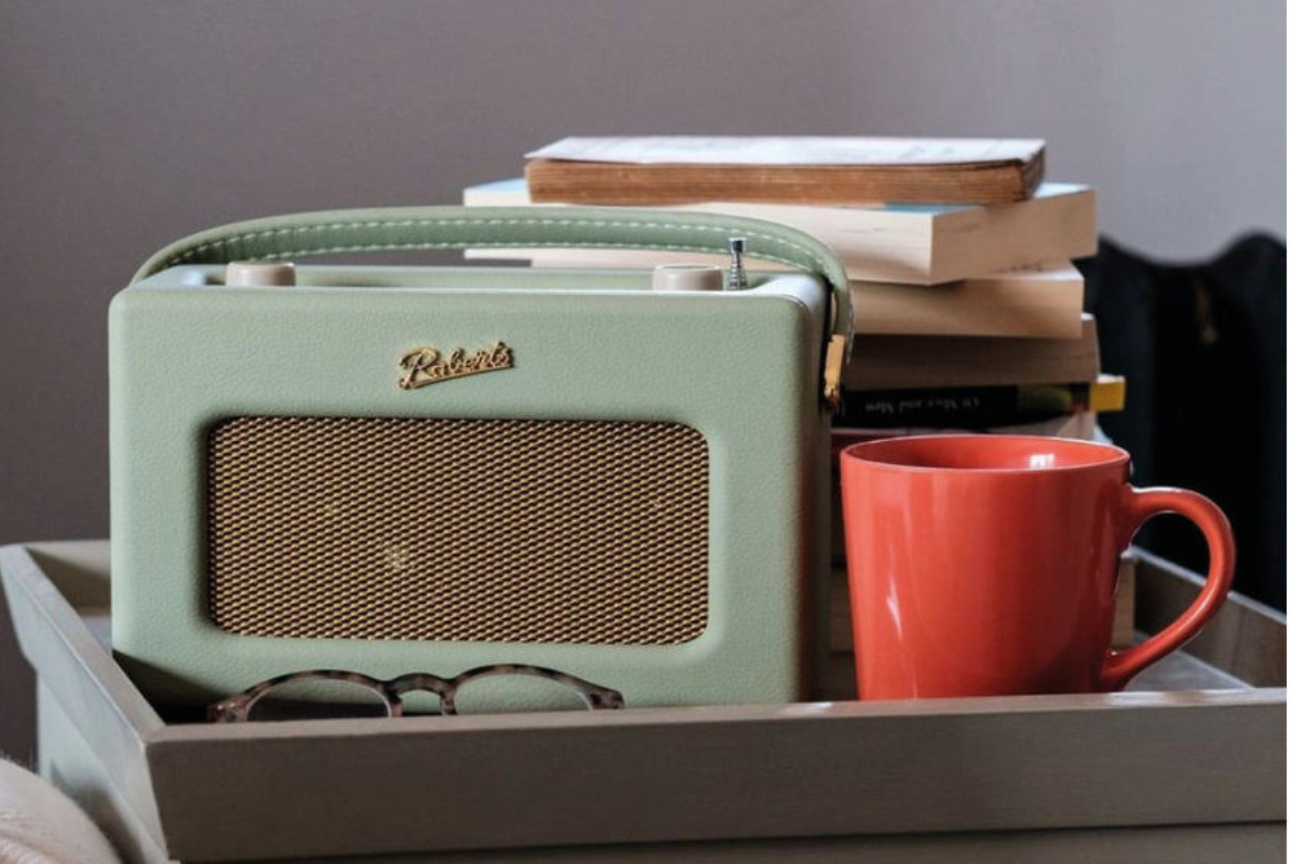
From this vantage point, how far off is the hardcover book at (874, 235) (centimetres)? Round it. Don't use digits. -> One hundred eight centimetres.
please estimate depth for the radio at (474, 455)
Report lengths in centimetres. Round it. Don't use digits. -> Ninety-four centimetres.
Looking at this photo, what's the depth of the red mug at (1003, 565) (centimetres)? Round it. Don't use digits. -> Ninety centimetres.
